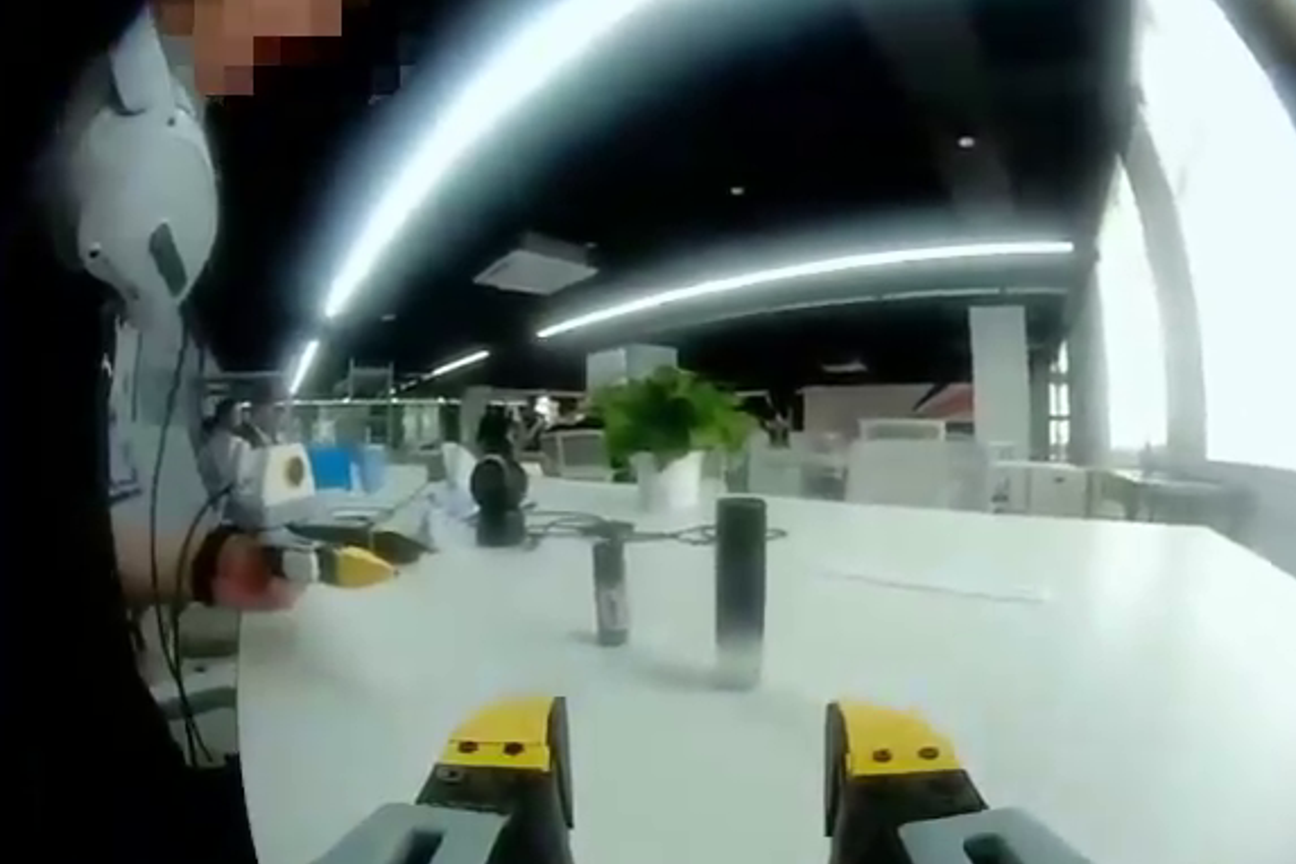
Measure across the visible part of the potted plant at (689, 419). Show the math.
Actual size ≈ 29.6 cm
Edges: (619, 468), (729, 392)
Size in the image = √((729 − 619)² + (468 − 392)²) = 134 px
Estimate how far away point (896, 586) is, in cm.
49.8
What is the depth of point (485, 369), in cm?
494.2
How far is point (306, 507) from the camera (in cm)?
29.6
